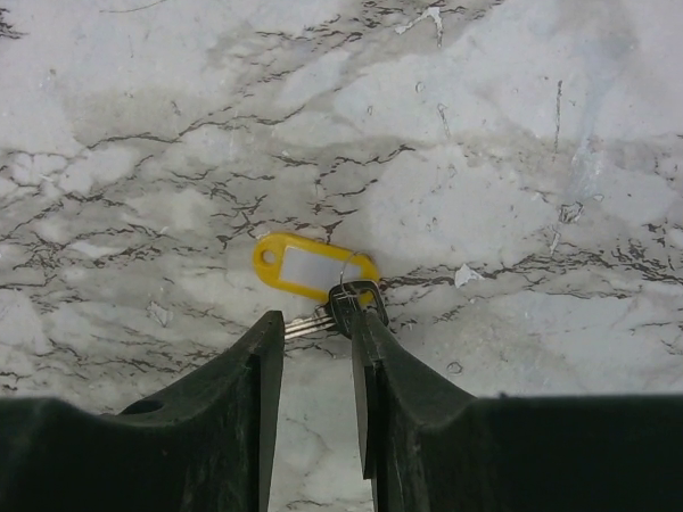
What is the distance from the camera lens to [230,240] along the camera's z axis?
173mm

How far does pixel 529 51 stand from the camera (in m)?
0.151

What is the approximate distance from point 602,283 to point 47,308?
22.2 cm

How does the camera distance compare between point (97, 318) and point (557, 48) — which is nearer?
point (557, 48)

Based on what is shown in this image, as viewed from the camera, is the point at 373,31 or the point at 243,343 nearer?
the point at 243,343

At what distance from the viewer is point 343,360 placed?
0.587 ft

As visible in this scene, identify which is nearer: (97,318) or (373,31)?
(373,31)

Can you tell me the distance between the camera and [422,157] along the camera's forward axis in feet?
0.527

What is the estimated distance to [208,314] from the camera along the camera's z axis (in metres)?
0.180

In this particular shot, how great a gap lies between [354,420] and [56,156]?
0.159m

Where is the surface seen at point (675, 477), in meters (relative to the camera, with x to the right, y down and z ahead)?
(0.023, 0.015, 0.031)

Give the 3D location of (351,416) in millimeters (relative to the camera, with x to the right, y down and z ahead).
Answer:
(4, 66, 184)

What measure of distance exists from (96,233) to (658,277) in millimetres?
215

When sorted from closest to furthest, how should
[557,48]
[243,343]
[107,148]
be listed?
[243,343] < [557,48] < [107,148]

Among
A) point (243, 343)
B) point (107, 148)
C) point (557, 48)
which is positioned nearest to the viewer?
point (243, 343)

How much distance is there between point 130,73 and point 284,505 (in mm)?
188

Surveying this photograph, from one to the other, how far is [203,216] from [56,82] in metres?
0.074

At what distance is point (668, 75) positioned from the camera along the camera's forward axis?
14.8 centimetres

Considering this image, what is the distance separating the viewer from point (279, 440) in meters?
0.189

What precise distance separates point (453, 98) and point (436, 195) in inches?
1.32

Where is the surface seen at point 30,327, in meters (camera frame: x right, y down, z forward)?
(-0.134, 0.031, 0.190)

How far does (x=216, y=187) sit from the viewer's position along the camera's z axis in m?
0.170

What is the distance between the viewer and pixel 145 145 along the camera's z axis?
6.66 inches
